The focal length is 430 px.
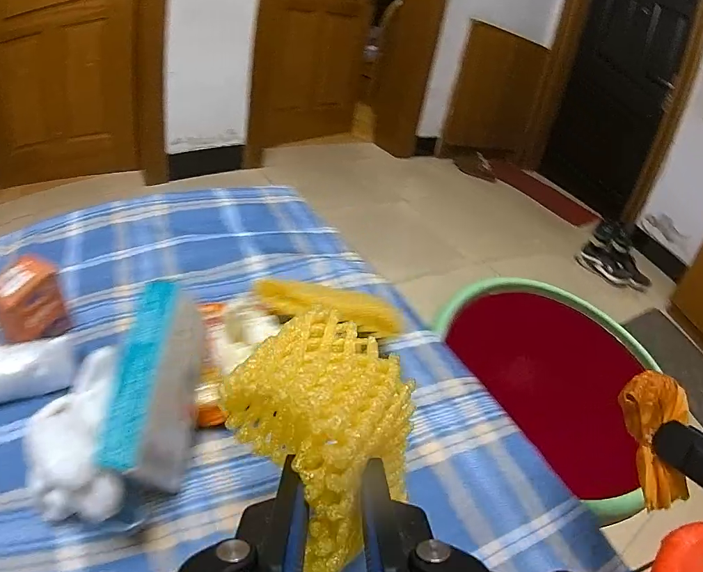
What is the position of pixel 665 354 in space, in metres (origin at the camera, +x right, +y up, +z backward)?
(1.199, -0.203, -1.295)

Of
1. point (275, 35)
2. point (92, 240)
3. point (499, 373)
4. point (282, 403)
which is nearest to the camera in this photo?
point (282, 403)

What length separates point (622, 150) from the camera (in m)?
2.153

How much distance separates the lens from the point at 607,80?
2124 millimetres

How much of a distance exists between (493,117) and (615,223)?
96.9 cm

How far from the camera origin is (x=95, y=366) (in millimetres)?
164

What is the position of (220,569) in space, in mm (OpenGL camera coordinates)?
(-24, -50, -62)

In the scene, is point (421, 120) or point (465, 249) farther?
point (421, 120)

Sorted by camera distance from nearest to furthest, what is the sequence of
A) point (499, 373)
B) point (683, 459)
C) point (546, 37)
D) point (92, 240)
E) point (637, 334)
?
point (683, 459), point (92, 240), point (499, 373), point (637, 334), point (546, 37)

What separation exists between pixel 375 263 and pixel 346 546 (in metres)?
1.314

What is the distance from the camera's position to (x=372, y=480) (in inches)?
3.79

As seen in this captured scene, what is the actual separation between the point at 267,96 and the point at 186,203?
5.181 ft

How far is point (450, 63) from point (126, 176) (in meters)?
1.736

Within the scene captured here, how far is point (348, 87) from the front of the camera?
2.366 metres

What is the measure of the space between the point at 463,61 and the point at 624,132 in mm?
1061

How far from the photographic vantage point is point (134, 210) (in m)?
0.365

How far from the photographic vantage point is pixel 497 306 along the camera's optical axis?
1.314ft

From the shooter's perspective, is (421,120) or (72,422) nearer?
(72,422)

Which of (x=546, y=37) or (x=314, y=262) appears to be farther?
(x=546, y=37)

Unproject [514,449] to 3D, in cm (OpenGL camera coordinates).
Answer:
(9.9, -9.4, -22.9)

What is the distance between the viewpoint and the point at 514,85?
2329 millimetres

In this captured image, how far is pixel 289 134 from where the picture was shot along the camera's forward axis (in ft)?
7.286

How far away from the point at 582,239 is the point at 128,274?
2.157 metres
